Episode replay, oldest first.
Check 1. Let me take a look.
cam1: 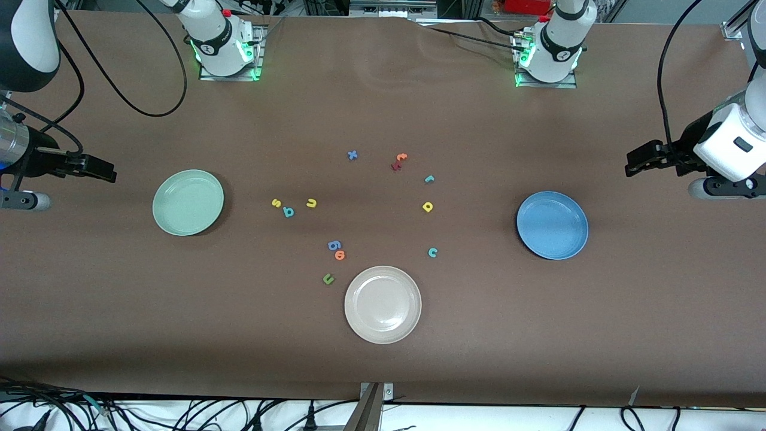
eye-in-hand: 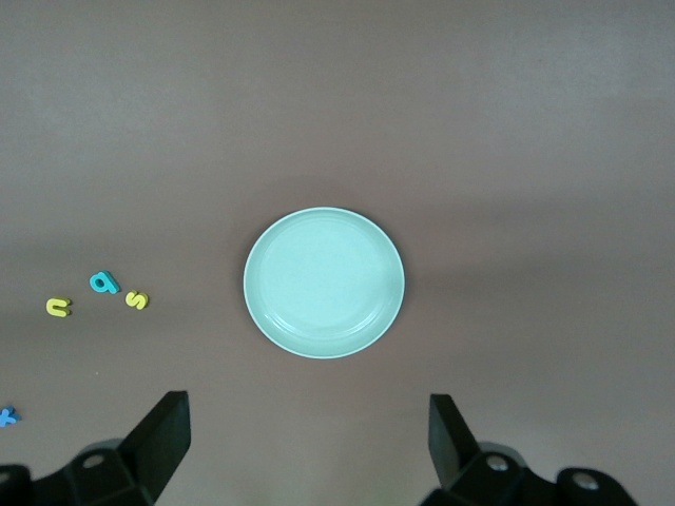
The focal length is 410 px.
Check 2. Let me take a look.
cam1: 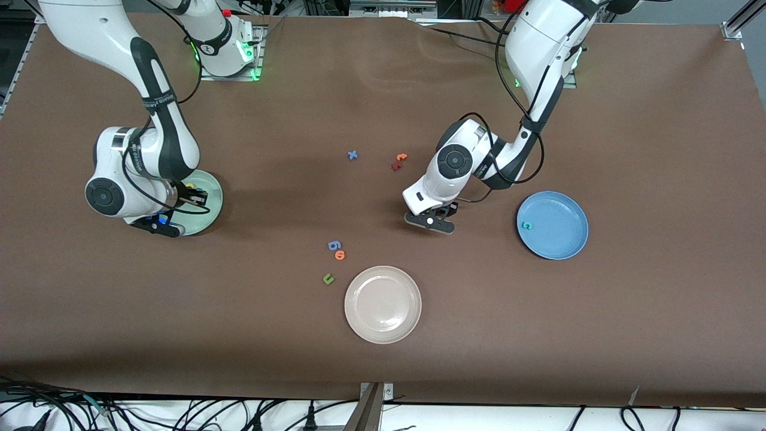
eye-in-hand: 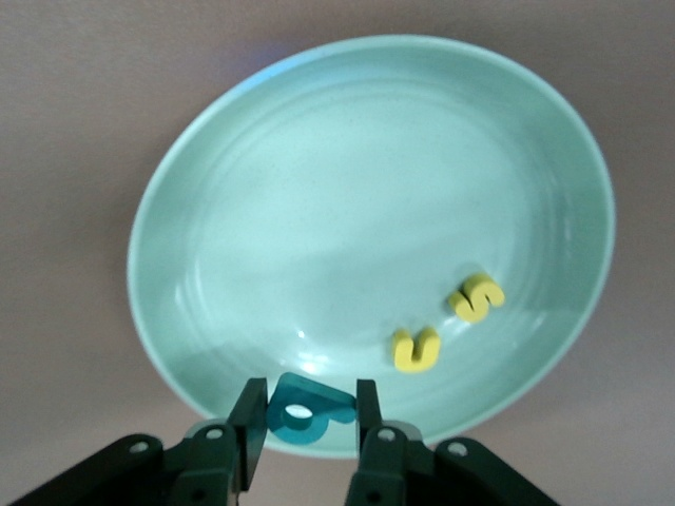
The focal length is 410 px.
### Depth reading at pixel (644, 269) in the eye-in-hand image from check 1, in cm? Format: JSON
{"result_cm": 54.3}

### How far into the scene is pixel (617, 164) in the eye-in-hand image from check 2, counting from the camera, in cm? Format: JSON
{"result_cm": 18.2}

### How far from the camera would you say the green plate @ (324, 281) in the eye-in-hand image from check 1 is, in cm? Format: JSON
{"result_cm": 52.8}

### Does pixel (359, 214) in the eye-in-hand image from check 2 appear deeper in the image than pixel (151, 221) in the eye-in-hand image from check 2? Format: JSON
{"result": true}

